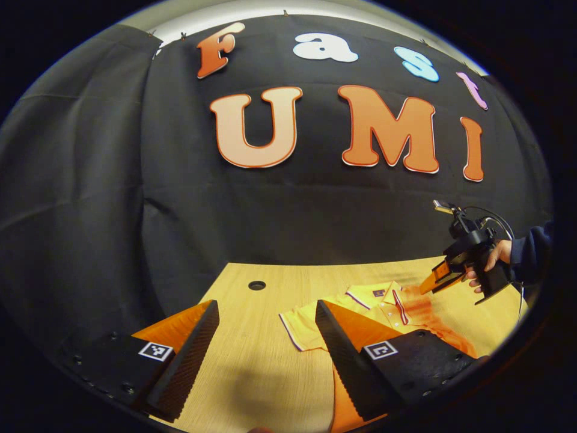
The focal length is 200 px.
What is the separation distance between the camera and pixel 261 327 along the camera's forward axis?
37.9 cm

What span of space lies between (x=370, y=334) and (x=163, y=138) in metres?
0.791

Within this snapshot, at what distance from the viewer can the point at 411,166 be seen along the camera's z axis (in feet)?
1.823

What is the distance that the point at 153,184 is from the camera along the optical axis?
0.566 m

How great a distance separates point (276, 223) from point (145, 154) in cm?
57.9

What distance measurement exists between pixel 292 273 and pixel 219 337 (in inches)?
14.34

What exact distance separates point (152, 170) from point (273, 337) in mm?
712

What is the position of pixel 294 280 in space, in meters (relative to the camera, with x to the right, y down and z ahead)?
(0.025, 0.238, 0.601)

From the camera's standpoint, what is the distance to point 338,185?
2.026ft

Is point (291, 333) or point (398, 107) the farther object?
point (398, 107)

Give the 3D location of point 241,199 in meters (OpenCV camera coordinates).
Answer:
(-0.161, -0.068, 0.645)

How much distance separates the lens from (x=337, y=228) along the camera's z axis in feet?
2.171

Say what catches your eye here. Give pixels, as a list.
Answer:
- dark blue sleeve [532, 252]

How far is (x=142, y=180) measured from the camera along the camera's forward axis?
550 millimetres

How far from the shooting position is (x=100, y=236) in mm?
376

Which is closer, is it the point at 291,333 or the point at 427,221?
the point at 291,333

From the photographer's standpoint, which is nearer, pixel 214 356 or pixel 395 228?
pixel 214 356

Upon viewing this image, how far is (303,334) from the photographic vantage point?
353 millimetres
